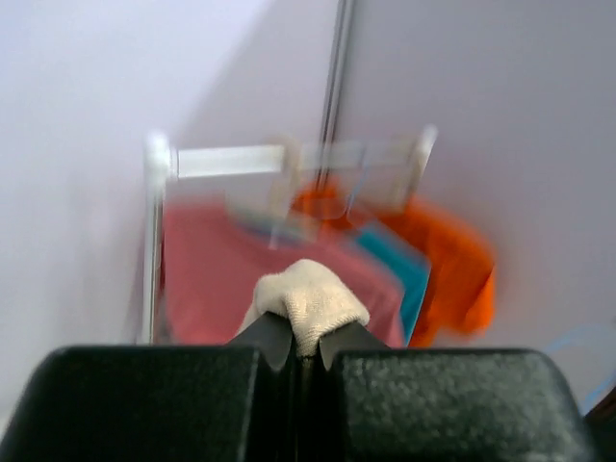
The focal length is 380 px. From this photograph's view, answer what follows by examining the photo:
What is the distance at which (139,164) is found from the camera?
65.3cm

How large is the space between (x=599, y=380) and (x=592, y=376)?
0.41 inches

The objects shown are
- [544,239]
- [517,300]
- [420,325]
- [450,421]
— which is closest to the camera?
[450,421]

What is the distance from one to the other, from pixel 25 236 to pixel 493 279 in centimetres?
79.6

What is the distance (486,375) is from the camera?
3.3 cm

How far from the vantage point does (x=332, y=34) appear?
0.833m

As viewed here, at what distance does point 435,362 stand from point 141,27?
0.686m

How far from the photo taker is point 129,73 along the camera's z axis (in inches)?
22.99

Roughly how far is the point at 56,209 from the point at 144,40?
0.981 ft

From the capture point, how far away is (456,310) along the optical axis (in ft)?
2.449

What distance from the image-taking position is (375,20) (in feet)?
2.575

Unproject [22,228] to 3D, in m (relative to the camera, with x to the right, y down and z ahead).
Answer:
(-0.440, -0.008, 0.567)

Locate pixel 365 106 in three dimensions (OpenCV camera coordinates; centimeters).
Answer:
(12.4, -29.2, 86.1)

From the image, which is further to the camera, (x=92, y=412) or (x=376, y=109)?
(x=376, y=109)

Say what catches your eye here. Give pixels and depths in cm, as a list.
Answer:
- cream cloth (308, 303): 10.1 cm

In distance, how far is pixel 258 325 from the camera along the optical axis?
0.091 metres

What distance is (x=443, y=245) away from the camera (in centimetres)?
71.8

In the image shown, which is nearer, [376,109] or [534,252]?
[534,252]
